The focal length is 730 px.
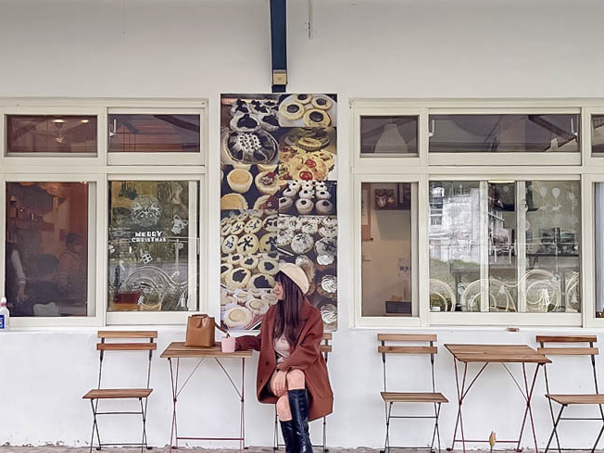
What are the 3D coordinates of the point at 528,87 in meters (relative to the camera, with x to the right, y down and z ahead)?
(1.80, -1.11, 5.85)

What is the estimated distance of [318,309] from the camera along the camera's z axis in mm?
5577

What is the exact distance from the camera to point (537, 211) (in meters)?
6.07

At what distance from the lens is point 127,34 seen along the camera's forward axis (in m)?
5.73

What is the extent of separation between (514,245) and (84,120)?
12.0ft

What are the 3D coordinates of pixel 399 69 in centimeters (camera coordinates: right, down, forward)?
(78, -126, 581)

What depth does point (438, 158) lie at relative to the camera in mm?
5954

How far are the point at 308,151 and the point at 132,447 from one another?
2701 mm

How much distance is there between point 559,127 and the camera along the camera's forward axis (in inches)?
236

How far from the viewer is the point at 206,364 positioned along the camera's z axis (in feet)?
19.0

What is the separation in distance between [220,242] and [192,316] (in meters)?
0.64

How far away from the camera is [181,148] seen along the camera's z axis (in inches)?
233

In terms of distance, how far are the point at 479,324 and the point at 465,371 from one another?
51 cm

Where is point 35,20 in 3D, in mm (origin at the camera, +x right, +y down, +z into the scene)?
(-2136, -1649, 5698)

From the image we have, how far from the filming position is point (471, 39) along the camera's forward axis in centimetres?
582

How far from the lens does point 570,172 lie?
5985mm

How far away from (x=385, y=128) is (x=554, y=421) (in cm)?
264

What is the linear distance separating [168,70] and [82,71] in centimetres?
69
